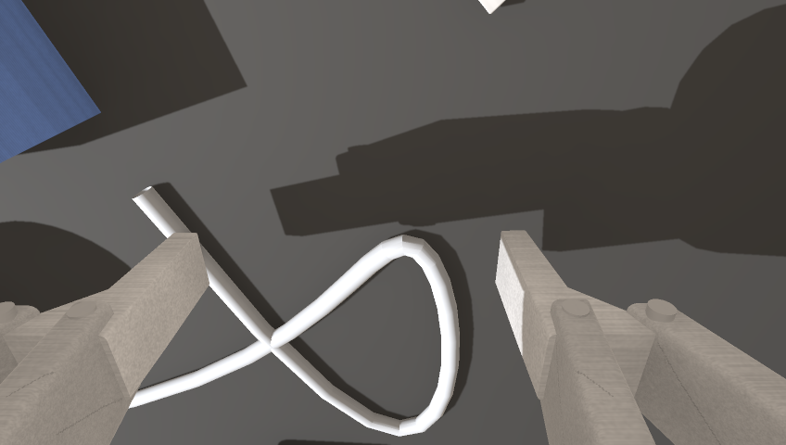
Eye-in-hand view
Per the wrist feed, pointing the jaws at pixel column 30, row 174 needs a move up.
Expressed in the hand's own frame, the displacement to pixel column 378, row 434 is 0.00m to the right, 0.11m down and 0.03m forward.
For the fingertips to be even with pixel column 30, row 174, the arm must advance 0.02m.
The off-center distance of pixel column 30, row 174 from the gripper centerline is 0.10m to the left.
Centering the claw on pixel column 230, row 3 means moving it 0.03m to the left and 0.06m up.
